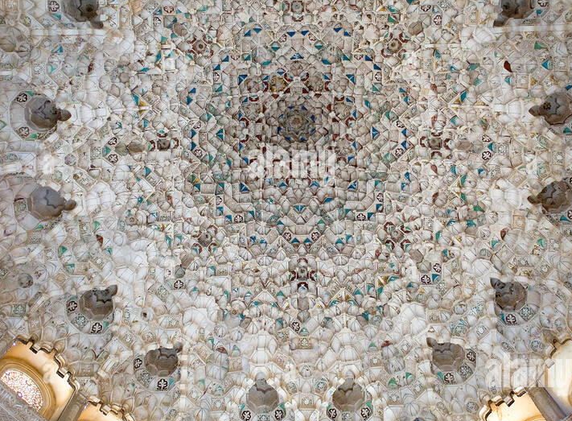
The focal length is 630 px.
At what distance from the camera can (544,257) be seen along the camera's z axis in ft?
32.4

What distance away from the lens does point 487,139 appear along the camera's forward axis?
1014cm

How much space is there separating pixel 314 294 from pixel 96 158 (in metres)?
4.28

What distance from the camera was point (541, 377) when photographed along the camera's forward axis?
9.43 meters

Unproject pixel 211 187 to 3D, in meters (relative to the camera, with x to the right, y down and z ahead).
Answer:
(-1.27, -0.39, 10.85)

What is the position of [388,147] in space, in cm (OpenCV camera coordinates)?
(175, -107, 1077)

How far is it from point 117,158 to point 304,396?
4939 millimetres

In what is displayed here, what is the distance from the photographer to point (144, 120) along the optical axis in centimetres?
1035

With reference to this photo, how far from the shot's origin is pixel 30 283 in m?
9.85

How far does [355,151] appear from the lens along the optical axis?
1095 cm

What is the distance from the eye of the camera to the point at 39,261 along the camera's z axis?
9949 millimetres

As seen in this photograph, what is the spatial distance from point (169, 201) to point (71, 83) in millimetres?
2440

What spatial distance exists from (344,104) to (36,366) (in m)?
6.45

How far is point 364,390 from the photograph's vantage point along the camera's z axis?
1032cm

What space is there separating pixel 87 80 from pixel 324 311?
214 inches

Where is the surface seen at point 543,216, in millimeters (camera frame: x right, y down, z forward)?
(4041, 88, 9890)

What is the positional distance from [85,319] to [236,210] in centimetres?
303

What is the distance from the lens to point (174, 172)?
1063 cm
